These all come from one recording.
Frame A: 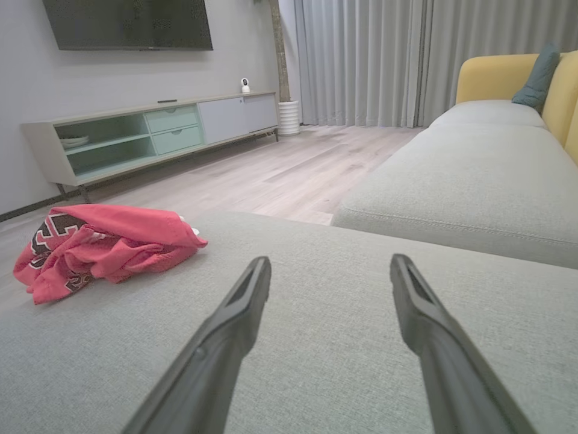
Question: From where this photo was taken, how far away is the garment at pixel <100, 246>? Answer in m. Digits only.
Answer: 0.40

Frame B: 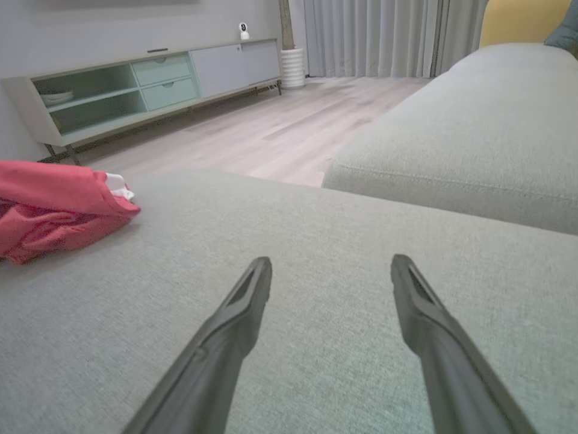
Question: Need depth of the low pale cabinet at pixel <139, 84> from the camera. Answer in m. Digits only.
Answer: 2.05

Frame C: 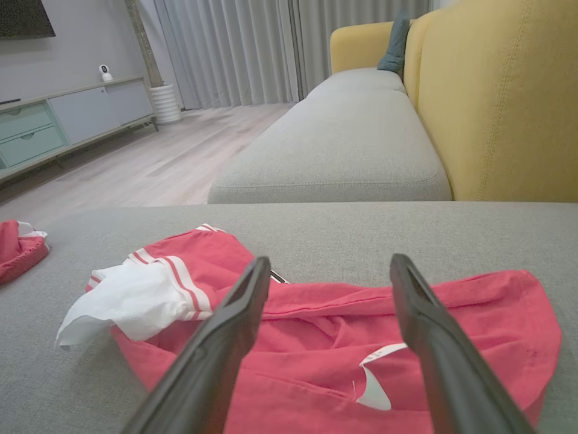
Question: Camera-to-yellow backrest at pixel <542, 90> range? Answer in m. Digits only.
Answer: 0.40

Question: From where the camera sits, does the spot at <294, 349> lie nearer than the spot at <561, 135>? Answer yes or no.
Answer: Yes

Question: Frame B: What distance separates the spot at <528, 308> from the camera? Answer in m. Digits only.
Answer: 0.16

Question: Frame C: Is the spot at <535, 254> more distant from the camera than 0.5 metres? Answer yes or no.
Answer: No

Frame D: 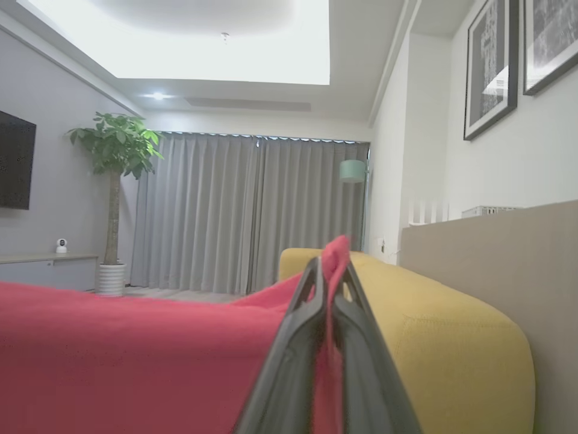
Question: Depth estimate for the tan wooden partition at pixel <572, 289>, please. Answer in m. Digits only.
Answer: 0.44

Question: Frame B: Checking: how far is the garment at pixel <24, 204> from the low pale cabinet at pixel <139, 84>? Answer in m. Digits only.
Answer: 2.04

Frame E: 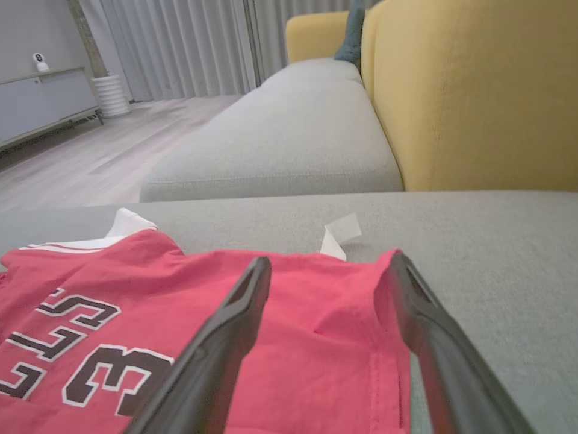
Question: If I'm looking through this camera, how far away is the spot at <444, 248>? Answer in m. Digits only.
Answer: 0.27

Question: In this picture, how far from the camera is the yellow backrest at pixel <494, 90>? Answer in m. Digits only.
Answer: 0.40

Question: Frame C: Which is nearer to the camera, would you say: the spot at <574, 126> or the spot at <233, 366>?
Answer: spot at <233, 366>

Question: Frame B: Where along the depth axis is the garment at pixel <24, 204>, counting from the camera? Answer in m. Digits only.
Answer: 0.31

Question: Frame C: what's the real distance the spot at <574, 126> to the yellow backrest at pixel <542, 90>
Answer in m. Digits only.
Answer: 0.08

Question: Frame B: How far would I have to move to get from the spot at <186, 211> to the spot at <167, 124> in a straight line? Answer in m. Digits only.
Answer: 2.49

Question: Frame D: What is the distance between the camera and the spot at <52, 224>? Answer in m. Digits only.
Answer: 2.99

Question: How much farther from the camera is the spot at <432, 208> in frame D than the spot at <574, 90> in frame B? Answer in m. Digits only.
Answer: 1.03

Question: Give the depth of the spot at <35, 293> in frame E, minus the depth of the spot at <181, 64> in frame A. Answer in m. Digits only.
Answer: -2.46

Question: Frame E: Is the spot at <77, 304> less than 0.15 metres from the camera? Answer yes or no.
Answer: No

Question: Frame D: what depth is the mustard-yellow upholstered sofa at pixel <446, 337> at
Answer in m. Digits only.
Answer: 0.50

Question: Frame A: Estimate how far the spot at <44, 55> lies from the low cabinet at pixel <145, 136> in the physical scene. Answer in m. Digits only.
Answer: 0.69

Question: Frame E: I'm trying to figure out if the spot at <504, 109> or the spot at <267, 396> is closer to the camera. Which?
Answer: spot at <267, 396>

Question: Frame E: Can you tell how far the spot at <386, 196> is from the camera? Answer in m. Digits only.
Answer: 0.39

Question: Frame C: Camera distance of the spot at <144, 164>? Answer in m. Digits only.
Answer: 2.22

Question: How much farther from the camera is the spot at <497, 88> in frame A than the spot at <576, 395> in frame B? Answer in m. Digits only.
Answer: 2.07

